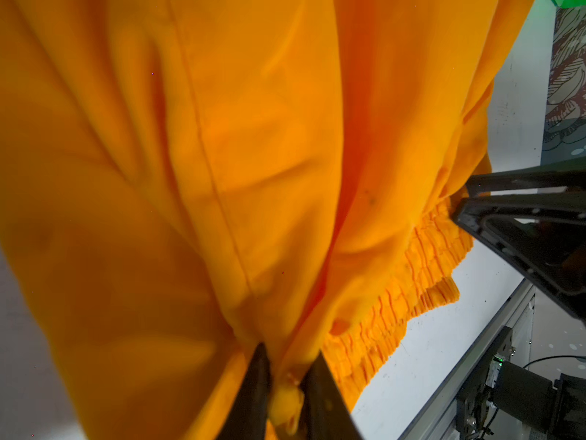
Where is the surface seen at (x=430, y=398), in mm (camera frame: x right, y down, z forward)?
(152, 184, 283)

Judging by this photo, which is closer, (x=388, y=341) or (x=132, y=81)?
(x=132, y=81)

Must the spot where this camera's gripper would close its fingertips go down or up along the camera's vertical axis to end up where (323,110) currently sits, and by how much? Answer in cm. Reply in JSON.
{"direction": "up", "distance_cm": 8.1}

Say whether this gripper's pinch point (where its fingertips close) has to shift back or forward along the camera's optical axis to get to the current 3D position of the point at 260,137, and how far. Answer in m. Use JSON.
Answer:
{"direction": "back", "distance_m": 0.025}

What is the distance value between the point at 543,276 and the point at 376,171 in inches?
4.96

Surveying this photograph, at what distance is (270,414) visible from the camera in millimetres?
65

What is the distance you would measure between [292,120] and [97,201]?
6.6 centimetres

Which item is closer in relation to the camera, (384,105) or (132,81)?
(132,81)

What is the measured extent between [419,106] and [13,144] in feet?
0.393

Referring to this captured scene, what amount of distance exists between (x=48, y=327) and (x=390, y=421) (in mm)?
263

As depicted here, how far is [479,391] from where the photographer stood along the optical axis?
0.352 metres

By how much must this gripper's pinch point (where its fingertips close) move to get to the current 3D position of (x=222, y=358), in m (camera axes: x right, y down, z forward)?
(-0.026, 0.005, 0.008)

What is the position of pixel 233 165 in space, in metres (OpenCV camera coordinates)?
(-0.017, -0.015, 0.069)

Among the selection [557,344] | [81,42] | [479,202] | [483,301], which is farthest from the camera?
[557,344]

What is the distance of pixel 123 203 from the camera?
0.079 meters

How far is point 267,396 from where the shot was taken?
6.7 centimetres

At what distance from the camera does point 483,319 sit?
36.7 cm

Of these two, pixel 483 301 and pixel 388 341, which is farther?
pixel 483 301

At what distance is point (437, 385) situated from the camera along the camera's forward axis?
0.288 meters

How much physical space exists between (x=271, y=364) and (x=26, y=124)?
94 mm

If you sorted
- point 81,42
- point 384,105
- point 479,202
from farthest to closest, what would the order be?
point 479,202
point 384,105
point 81,42

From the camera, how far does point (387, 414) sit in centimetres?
22.3

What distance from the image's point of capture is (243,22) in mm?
61

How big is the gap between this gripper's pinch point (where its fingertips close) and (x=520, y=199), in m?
0.139

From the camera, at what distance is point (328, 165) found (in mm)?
81

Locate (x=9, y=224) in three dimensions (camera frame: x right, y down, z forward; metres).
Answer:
(-0.081, 0.001, 0.068)

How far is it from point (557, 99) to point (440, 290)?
0.581 meters
